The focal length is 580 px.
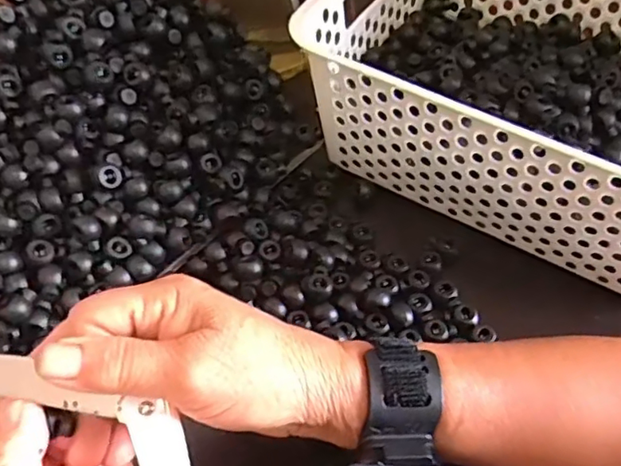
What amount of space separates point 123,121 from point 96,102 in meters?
0.020

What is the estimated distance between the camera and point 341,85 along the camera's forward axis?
15.27 inches

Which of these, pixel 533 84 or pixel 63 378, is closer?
pixel 63 378

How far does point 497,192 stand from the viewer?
1.197 feet

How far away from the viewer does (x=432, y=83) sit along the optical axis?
0.432 m

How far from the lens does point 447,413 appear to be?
258mm

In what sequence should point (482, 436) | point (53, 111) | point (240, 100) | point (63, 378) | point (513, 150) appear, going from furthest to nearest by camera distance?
point (240, 100) → point (53, 111) → point (513, 150) → point (482, 436) → point (63, 378)

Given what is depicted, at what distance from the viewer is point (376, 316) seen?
368mm

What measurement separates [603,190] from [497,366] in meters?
0.123

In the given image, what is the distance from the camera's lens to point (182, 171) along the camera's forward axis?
401mm

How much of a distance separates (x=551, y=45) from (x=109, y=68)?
0.315 m

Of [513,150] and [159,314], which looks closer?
[159,314]

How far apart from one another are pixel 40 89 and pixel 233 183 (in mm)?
127

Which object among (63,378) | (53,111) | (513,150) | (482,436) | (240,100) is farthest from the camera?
(240,100)

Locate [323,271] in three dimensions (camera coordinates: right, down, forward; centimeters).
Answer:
(0.9, 2.6, 38.3)

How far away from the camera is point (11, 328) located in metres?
0.349

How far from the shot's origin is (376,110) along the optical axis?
38.0 centimetres

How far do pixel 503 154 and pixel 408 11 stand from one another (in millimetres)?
223

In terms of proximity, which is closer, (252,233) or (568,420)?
(568,420)

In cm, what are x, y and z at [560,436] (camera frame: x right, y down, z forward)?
(12.0, 9.7, 25.8)

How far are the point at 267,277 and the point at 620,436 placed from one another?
229 millimetres

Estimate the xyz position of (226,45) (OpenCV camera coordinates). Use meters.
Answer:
(-0.057, -0.128, 0.436)

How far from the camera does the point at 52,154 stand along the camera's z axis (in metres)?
0.393
